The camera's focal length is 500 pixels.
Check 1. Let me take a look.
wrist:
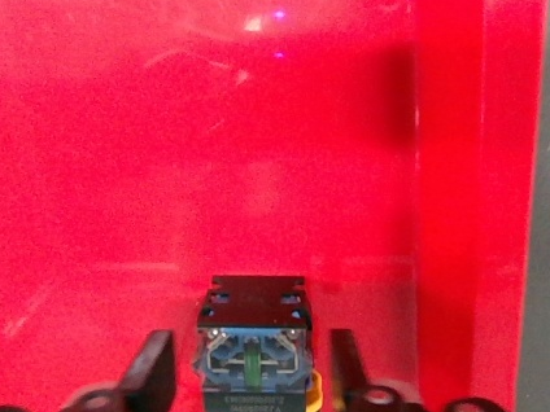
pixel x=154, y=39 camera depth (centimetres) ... 14.6
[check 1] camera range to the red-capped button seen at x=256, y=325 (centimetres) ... 15.1
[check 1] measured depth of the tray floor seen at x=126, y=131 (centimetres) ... 15.8
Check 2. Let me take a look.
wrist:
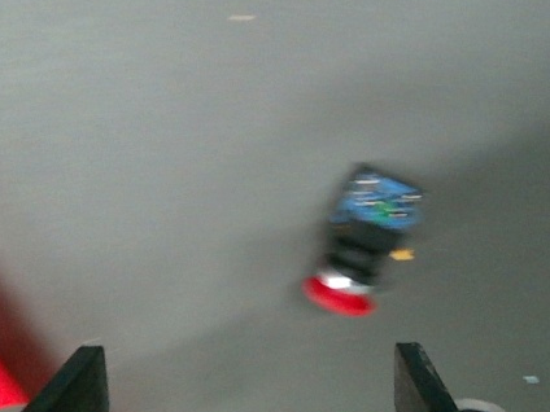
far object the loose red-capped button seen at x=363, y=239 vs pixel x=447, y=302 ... pixel x=447, y=302
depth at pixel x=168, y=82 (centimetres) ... 26.8
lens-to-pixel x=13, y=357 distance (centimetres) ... 31.5
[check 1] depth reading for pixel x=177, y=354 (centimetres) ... 19.3
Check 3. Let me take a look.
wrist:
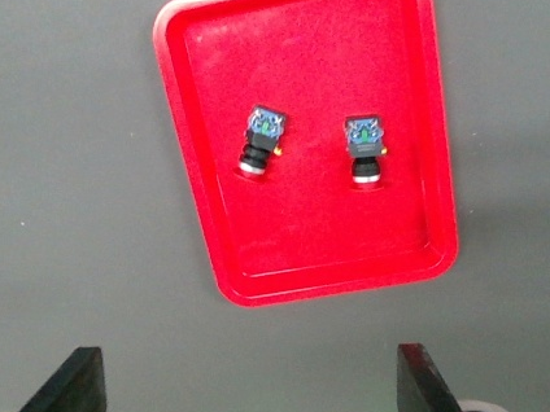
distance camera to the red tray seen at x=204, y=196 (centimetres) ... 53.3
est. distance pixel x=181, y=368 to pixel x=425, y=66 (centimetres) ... 45.5
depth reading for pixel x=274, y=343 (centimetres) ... 61.6
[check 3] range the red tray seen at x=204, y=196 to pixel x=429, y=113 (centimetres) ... 24.5
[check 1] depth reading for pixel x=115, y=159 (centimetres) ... 16.2
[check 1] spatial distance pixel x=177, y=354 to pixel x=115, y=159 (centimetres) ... 7.9
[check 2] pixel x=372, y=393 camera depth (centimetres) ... 33.1
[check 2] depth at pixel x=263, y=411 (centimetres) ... 33.3
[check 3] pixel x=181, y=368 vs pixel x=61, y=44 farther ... pixel x=181, y=368
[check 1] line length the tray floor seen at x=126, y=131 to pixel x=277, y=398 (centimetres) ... 9.5
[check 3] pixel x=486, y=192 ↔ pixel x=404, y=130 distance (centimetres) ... 11.6
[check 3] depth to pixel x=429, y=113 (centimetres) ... 49.7
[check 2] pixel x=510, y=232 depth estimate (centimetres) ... 29.9
